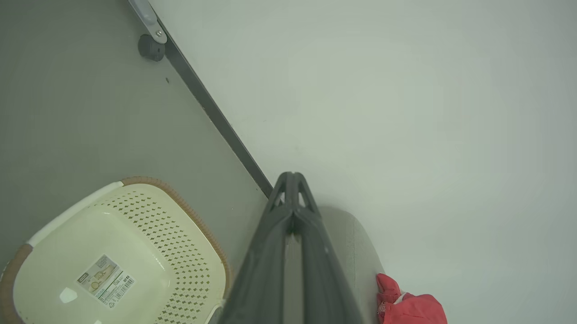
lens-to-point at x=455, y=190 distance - 0.677 metres
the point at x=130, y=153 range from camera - 0.484 metres
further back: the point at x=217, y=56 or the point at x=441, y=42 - the point at x=217, y=56
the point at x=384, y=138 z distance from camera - 0.635 metres
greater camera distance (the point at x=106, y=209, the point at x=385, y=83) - the point at x=385, y=83
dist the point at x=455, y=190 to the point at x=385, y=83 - 0.417 metres
